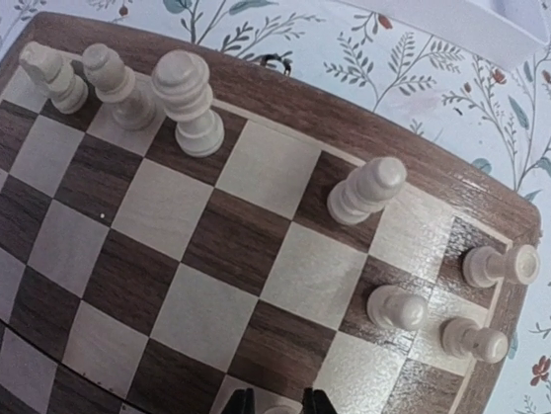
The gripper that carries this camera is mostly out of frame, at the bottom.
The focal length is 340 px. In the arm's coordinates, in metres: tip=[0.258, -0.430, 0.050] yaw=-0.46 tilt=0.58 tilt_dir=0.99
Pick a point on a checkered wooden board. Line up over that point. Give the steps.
Checkered wooden board: pixel (148, 281)
Spot straight below the gripper: (275, 384)
Offset right in the picture: about -0.045 m
Offset up in the picture: about 0.037 m
Picture right, in the arm's axes = (cos(yaw), sin(yaw)) = (cos(-0.46), sin(-0.46)) = (0.896, -0.444)
Picture up, in the arm's axes = (-sin(yaw), cos(yaw)) = (0.444, 0.896)
Move = offset right * picture right + offset up * picture up = -0.045 * (0.896, -0.444) + 0.037 * (0.444, 0.896) = (-0.024, 0.053) m
New position = tip + move = (0.258, -0.430) + (-0.024, 0.053) = (0.234, -0.377) m
Distance to move = sqrt((-0.024)^2 + 0.053^2) = 0.058 m
Lined up to begin with (within 0.02 m)? 0.058 >= 0.02, so no
